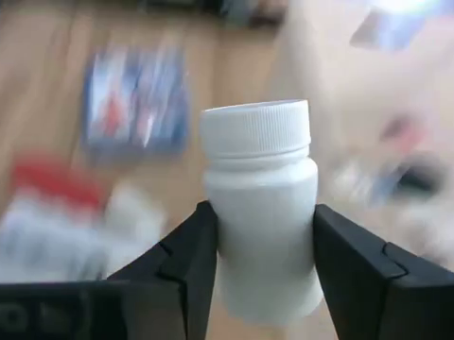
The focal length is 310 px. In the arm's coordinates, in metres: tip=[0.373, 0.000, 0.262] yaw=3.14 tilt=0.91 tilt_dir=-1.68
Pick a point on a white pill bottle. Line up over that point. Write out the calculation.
White pill bottle: pixel (258, 204)
Where the gripper would land: (271, 222)
Error right in the image ~ -0.008 m
Error up in the image ~ -0.002 m
Image right, in the arm's axes = (cos(yaw), sin(yaw)) = (cos(3.14), sin(3.14)) = (-1.000, 0.002)
Image up, in the arm's axes = (-sin(yaw), cos(yaw)) = (-0.002, -1.000)
Move = error right * image right + error up * image up = -0.008 * (-1.000, 0.002) + (-0.002) * (-0.002, -1.000) = (0.008, 0.002) m
Goal = tip + move = (0.373, 0.000) + (0.008, 0.002) = (0.381, 0.002) m
Distance to move = sqrt(0.008**2 + 0.002**2) = 0.008 m
Lined up already (within 0.02 m)? 0.008 < 0.02, so yes
